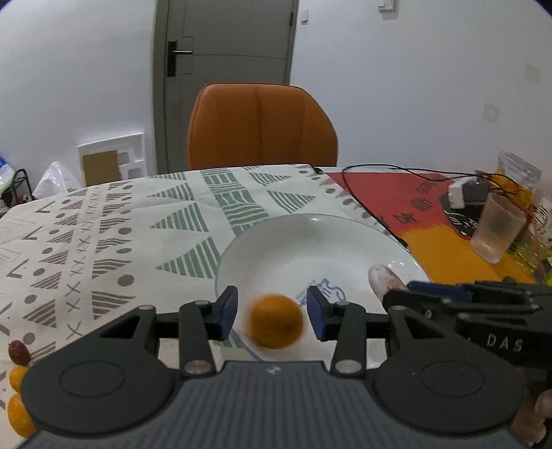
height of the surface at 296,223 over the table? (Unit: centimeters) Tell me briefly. Relative to the table, the height of the surface at 296,223 is 3.4 cm.
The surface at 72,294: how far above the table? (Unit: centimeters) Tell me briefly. The surface at 72,294 is 0.0 cm above the table.
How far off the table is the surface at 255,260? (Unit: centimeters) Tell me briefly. Relative to the table, the height of the surface at 255,260 is 2.2 cm.
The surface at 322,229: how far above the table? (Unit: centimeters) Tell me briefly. The surface at 322,229 is 2.9 cm above the table.
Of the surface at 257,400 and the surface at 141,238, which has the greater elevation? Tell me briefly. The one that's higher is the surface at 257,400.
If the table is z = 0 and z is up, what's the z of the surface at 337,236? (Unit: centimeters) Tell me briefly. Measured up from the table, the surface at 337,236 is at 2.6 cm.
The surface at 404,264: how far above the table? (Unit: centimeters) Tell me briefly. Measured up from the table, the surface at 404,264 is at 3.3 cm.
